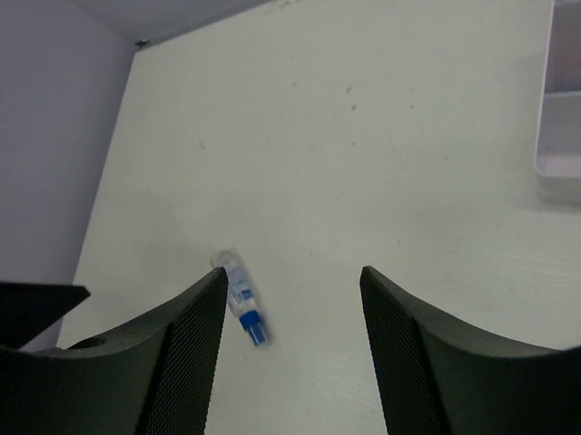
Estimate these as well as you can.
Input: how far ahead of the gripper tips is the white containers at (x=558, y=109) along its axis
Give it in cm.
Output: I'd say 12.5 centimeters.
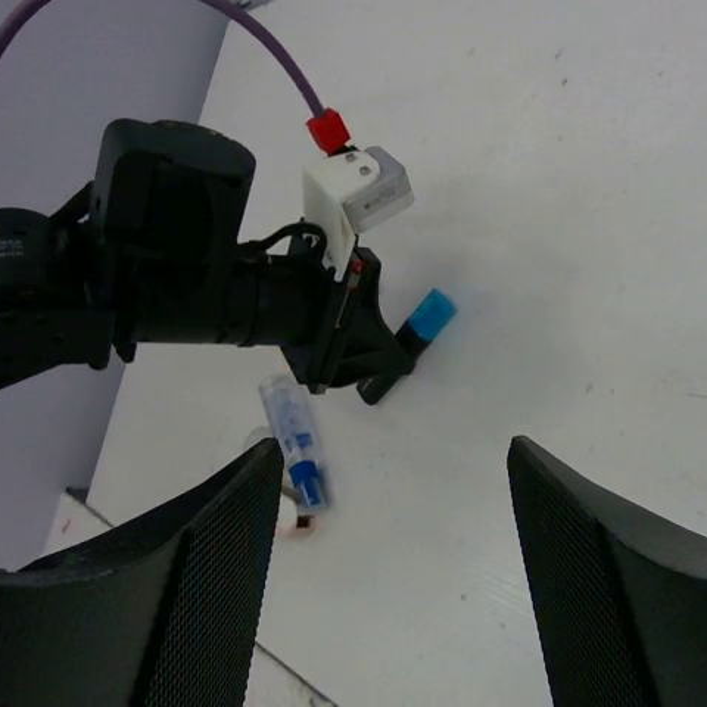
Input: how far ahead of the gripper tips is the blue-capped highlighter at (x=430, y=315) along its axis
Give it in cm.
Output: I'd say 21.8 centimeters.
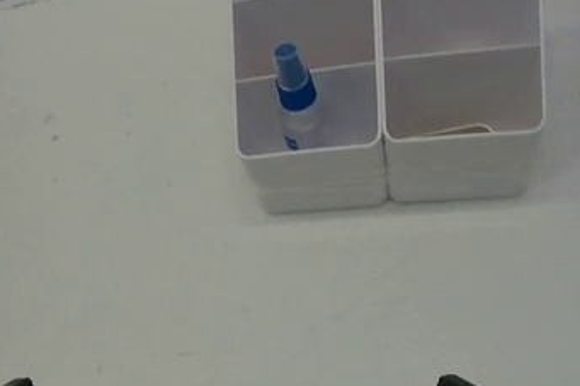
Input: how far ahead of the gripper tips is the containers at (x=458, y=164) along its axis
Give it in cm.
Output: I'd say 25.2 centimeters.
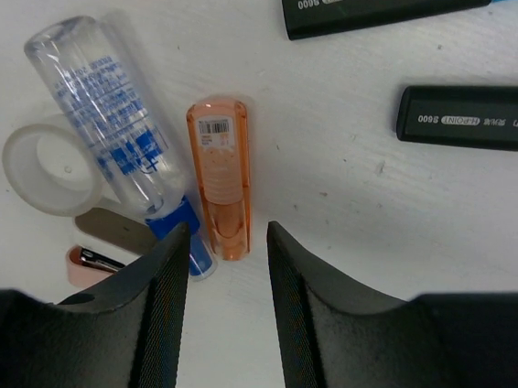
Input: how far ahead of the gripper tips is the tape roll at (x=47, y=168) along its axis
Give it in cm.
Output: I'd say 4.4 centimeters.
